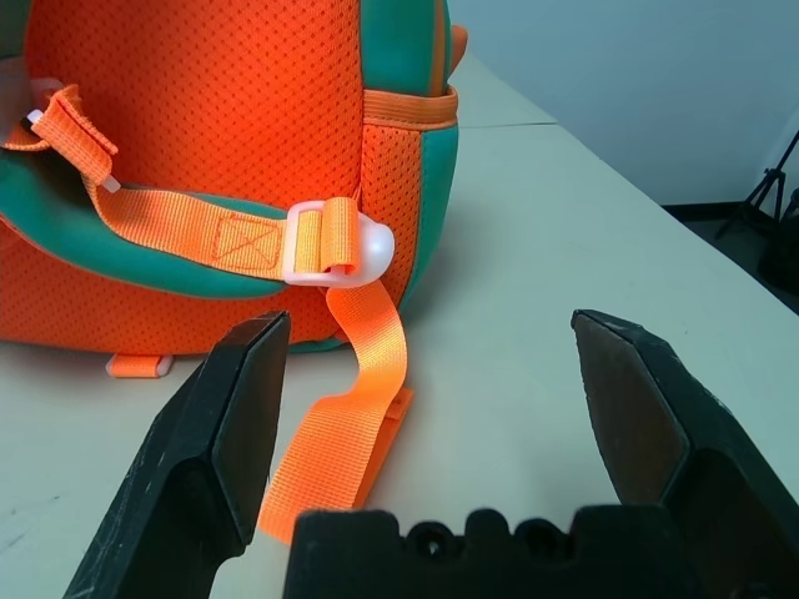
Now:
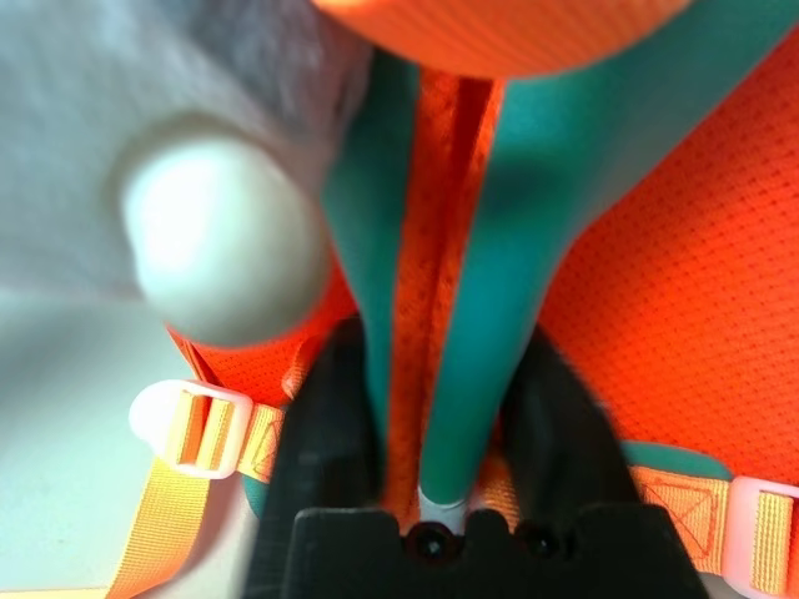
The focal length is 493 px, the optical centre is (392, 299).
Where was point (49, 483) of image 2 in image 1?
out of view
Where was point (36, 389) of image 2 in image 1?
out of view
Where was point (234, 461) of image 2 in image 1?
out of view
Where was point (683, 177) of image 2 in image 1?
out of view
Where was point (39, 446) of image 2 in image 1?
out of view
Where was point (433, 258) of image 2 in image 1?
out of view
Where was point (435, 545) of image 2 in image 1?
on the gripper
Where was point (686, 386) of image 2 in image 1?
[198, 118]
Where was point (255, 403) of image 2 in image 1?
out of view
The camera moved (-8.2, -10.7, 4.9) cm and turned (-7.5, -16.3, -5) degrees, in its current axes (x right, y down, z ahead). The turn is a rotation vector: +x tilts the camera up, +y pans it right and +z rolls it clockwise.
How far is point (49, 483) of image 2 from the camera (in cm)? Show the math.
Same point in image 1: out of view, so can't triangulate
Depth ≈ 23.4 cm
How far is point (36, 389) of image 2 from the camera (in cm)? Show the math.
Same point in image 1: out of view, so can't triangulate
Depth ≈ 27.5 cm
